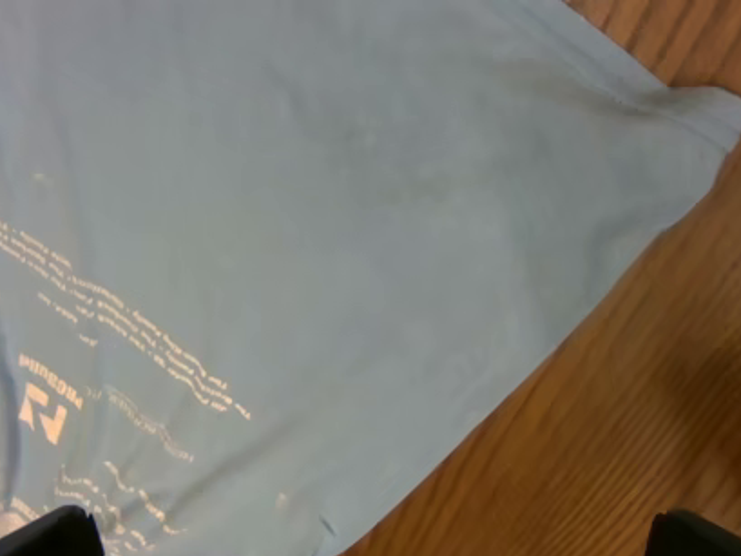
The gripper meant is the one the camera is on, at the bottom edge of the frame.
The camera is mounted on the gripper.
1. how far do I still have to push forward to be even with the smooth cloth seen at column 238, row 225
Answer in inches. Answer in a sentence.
The along-axis distance from the fingertips to the smooth cloth seen at column 238, row 225 works out to 8.4 inches.
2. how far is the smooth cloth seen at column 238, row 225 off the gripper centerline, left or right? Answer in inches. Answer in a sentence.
The left-right offset of the smooth cloth seen at column 238, row 225 with respect to the end effector is 2.7 inches to the left.
